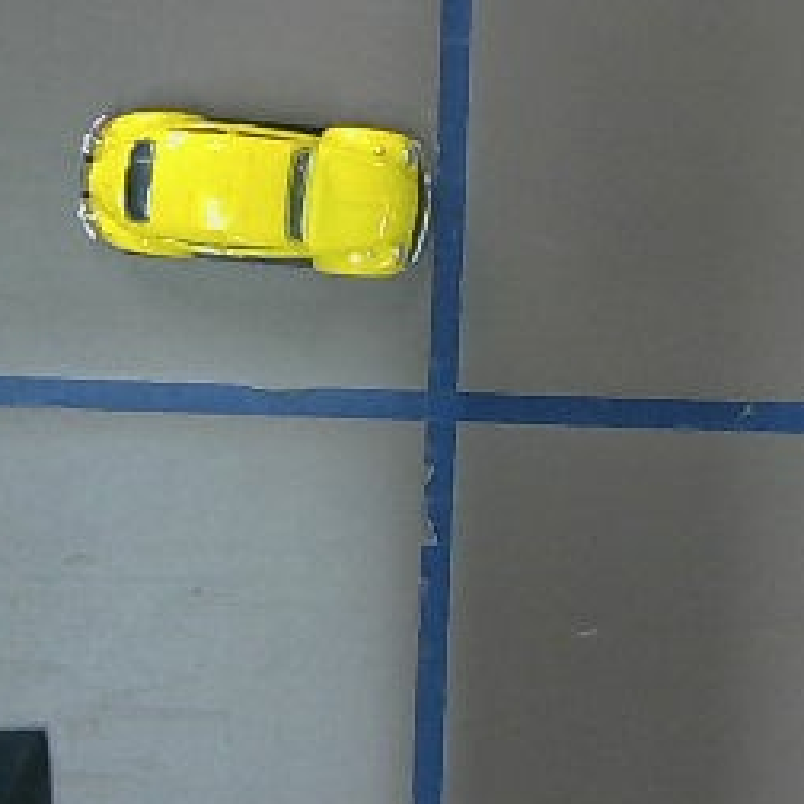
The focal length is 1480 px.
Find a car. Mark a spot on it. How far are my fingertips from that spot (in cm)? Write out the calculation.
Where the fingertips would meet: pixel (490, 765), depth: about 16.0 cm
Car: pixel (180, 183), depth: about 46.2 cm
Forward = object depth - fingertip depth = 46.2 - 16.0 = 30.2 cm
Right of the fingertips: about -7.5 cm
Down from the fingertips: about -7.2 cm
Total distance = sqrt(forward^2 + right^2 + down^2) = sqrt(30.2^2 + (-7.5)^2 + (-7.2)^2) = 31.9 cm
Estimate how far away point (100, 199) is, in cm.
47.4
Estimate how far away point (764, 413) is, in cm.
48.9
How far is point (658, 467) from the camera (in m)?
0.490
